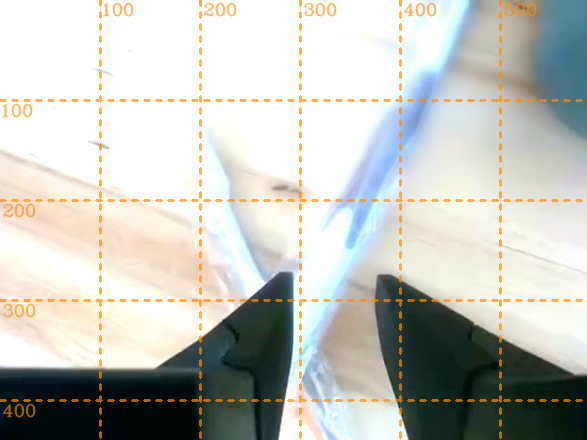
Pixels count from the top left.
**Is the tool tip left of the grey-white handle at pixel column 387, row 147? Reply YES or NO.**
YES.

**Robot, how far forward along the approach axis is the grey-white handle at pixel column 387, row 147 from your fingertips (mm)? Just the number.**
37

